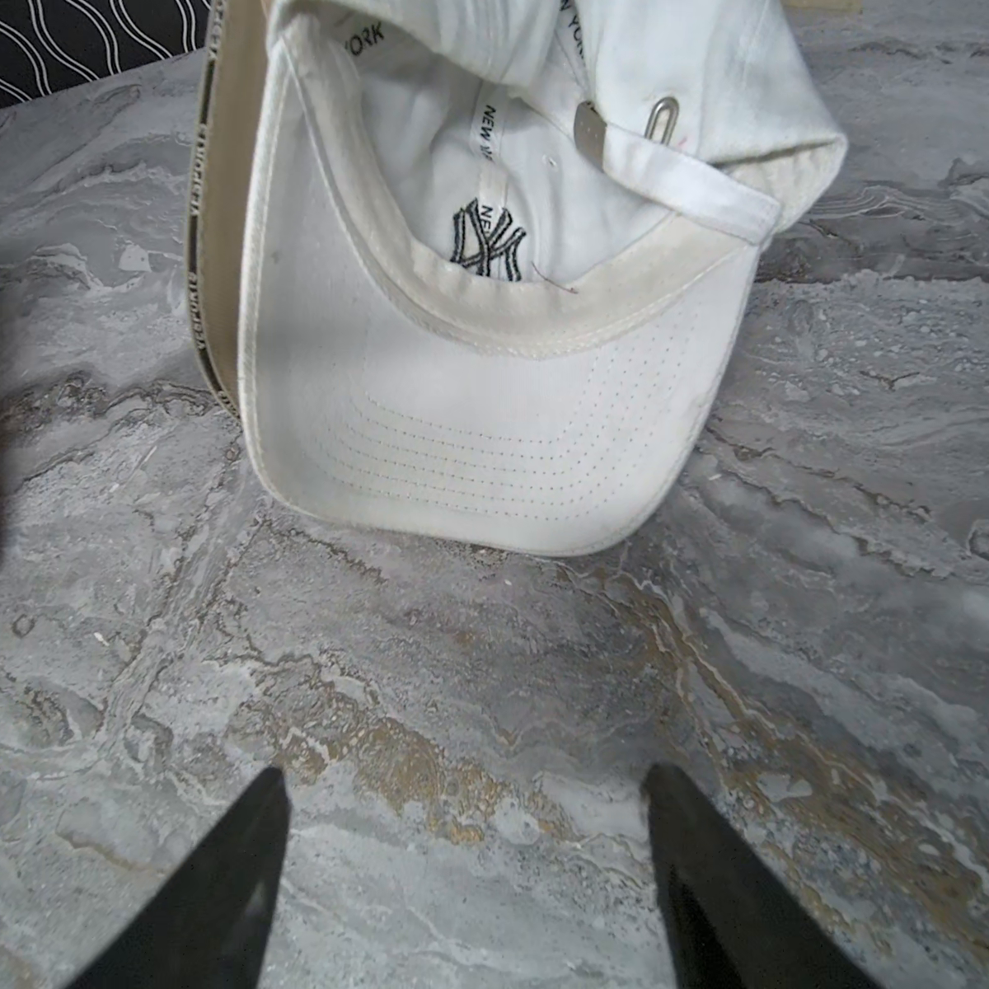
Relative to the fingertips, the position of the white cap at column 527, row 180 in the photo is higher.
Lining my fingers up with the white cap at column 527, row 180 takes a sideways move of 0.8 inches right.
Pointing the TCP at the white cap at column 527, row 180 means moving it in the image up.
